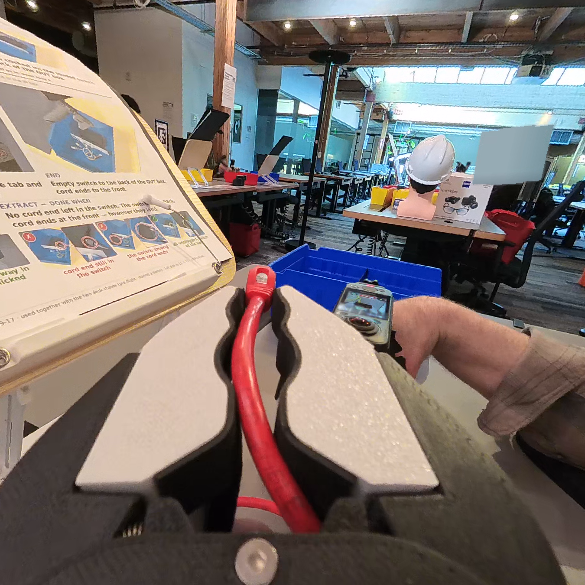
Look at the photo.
**Question:** How far is pixel column 73, row 484 to pixel column 144, row 219?
a: 83.4 cm b: 16.4 cm c: 28.2 cm d: 48.5 cm
**Answer:** c

**Question:** camera to pixel column 144, row 219 distance pls
a: 19.2 cm b: 30.4 cm
**Answer:** b

**Question:** Say the depth of pixel column 147, row 192.
a: 62.5 cm b: 32.7 cm c: 119.4 cm d: 17.1 cm
**Answer:** b

**Question:** quick q: pixel column 95, row 331 farther from cam than pixel column 196, row 489?
a: Yes b: No
**Answer:** a

**Question:** Pixel column 517, row 404 is how far from the camera?
a: 76.3 cm b: 35.5 cm c: 111.9 cm d: 52.0 cm
**Answer:** b

**Question:** How far back from the lens is pixel column 513, row 402?
a: 35.5 cm b: 8.3 cm c: 17.2 cm
**Answer:** a

**Question:** Report the depth value at pixel column 73, row 484.
a: 10.9 cm b: 21.4 cm c: 2.9 cm d: 5.6 cm
**Answer:** d

